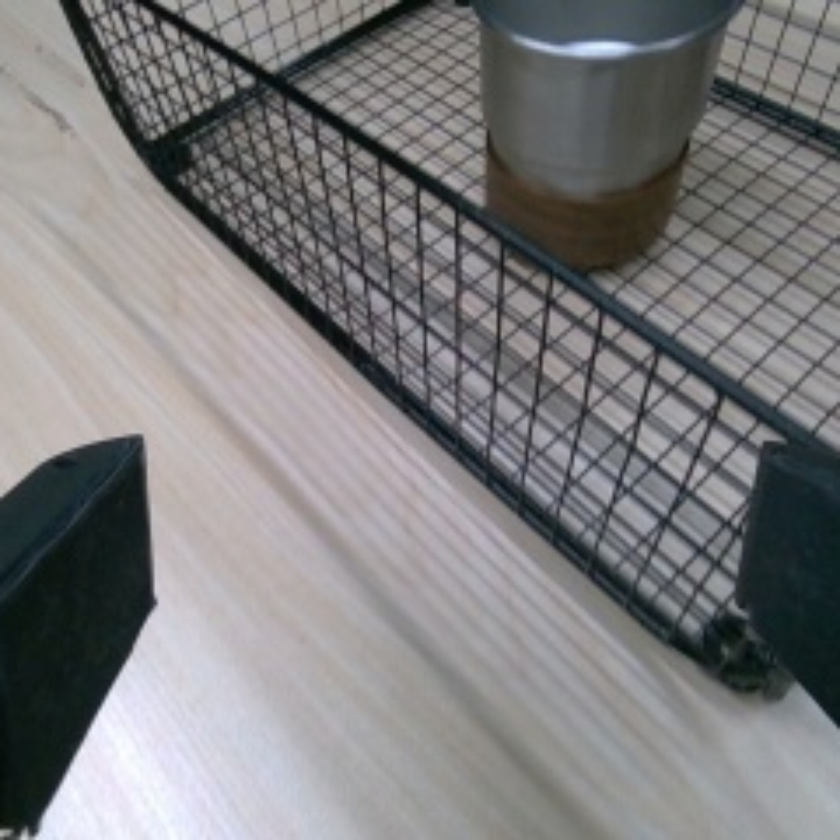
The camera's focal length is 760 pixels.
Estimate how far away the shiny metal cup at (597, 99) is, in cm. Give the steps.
Physical span ≈ 6.5 cm
Edge pixels: (484, 99), (705, 99)
Apparent span = 705 - 484 = 221 px
Distance = focal length × physical span / apparent span = 760 × 6.5 / 221 = 22.4 cm
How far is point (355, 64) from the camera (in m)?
0.370
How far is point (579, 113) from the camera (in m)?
0.219
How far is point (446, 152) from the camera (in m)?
0.326
